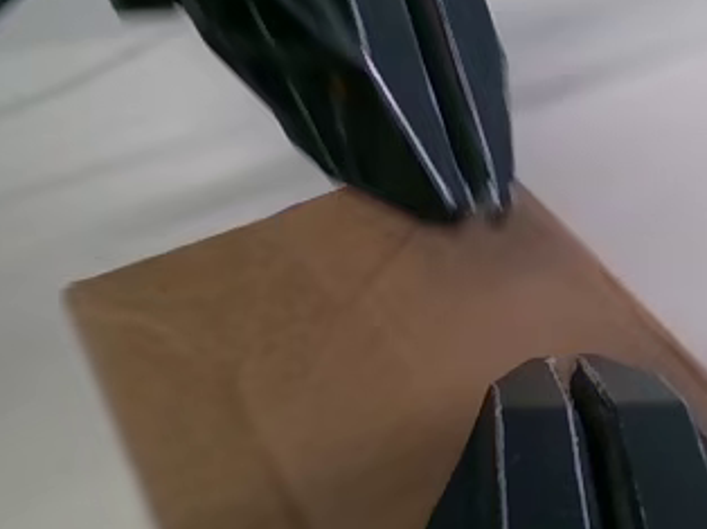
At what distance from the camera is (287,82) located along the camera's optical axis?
115 mm

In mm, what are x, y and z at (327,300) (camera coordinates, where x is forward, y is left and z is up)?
(125, 3, -5)

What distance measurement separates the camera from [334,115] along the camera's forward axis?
0.111m

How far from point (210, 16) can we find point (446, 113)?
37 millimetres

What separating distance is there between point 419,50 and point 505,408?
45 mm

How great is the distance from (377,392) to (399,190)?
0.085ft

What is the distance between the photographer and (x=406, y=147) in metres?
0.101

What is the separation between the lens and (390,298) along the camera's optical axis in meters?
0.124

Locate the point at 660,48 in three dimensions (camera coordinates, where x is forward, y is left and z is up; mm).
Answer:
(291, -102, 72)

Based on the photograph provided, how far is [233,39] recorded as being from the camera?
0.121 m

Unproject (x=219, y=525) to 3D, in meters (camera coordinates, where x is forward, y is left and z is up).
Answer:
(0.109, 0.016, -0.032)

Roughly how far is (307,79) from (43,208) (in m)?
0.160

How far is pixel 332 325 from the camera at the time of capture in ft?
0.397

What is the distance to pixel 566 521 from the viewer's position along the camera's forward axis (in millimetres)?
63

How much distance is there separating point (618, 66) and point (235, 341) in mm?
203

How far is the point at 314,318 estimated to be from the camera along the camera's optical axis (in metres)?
0.123

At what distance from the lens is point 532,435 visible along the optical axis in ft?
0.243
